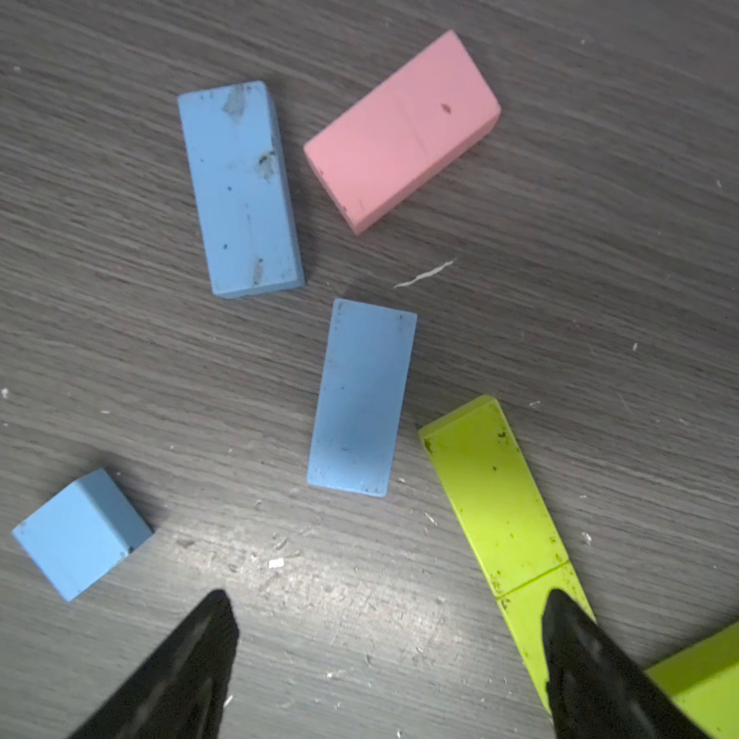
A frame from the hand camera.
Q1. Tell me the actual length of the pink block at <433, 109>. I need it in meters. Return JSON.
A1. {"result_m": 0.058}

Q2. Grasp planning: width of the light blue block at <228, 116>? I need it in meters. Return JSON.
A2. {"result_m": 0.029}

